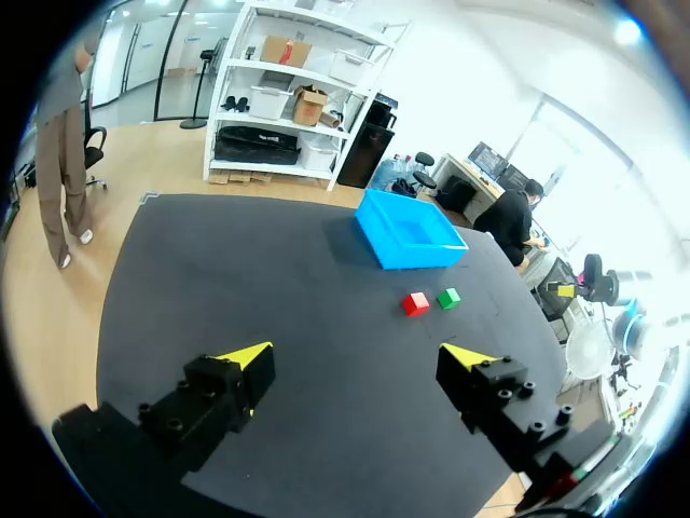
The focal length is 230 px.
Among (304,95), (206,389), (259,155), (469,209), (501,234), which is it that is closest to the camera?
(206,389)

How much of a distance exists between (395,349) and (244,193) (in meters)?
1.609

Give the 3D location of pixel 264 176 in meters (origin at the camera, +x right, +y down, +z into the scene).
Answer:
(-0.733, -0.708, 1.637)

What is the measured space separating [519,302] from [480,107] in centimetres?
280.4

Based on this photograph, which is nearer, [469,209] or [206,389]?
[206,389]

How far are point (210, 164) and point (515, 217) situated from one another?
2523 mm

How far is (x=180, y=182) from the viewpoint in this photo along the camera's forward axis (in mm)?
1283

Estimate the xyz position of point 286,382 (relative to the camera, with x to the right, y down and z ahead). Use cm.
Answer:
(-7.8, 13.4, 22.3)

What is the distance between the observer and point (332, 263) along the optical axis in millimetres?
380

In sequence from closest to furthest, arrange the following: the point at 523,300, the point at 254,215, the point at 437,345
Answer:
the point at 437,345 < the point at 254,215 < the point at 523,300

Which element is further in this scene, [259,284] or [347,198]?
[347,198]

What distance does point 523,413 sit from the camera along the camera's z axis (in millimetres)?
41

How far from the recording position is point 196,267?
0.258 meters

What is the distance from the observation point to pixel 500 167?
7.189 feet

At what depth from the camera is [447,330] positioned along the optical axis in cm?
38.3

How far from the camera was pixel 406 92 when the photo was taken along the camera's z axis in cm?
176.5

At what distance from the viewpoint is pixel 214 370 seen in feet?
0.211

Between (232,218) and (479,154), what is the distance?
3.054 meters

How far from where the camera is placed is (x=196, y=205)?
0.328 m

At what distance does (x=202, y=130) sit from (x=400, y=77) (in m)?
2.291

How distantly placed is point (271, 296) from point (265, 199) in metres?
0.228

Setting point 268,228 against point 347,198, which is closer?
point 268,228

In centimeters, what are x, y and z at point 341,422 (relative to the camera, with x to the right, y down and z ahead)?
(-1.6, 18.0, 21.2)
